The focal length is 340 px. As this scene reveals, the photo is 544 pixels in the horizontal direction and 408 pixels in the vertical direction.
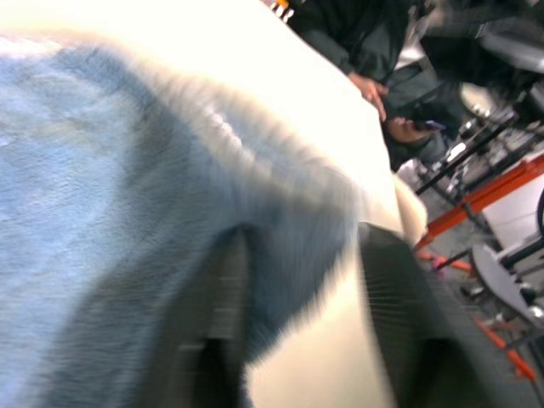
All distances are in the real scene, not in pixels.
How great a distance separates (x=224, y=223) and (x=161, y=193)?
0.023 m

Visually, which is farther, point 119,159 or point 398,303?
point 119,159

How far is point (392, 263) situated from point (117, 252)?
69mm

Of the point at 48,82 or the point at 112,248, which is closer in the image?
the point at 112,248

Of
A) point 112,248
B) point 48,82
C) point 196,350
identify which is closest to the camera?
point 196,350

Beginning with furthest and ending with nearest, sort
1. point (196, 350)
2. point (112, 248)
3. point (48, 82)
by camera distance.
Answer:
point (48, 82)
point (112, 248)
point (196, 350)

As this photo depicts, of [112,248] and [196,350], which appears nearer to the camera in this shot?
[196,350]

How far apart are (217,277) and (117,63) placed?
107 mm

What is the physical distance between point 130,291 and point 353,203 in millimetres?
62

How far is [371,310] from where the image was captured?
0.076 metres

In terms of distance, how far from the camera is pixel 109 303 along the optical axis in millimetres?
80

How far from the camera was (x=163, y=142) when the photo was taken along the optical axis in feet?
0.365

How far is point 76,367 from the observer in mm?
75

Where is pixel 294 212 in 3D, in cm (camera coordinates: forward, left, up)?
(8.9, -0.6, -0.2)

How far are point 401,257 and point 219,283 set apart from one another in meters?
0.042

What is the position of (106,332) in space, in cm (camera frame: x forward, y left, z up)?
(7.6, 3.8, -2.9)

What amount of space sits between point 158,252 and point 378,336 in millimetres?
61

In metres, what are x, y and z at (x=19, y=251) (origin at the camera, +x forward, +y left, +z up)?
(0.084, 0.063, -0.012)

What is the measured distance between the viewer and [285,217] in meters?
0.090

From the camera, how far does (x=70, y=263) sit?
8.0cm

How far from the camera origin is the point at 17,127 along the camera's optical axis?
0.101 metres

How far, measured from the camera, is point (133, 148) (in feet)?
0.359

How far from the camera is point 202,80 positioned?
5.16 inches
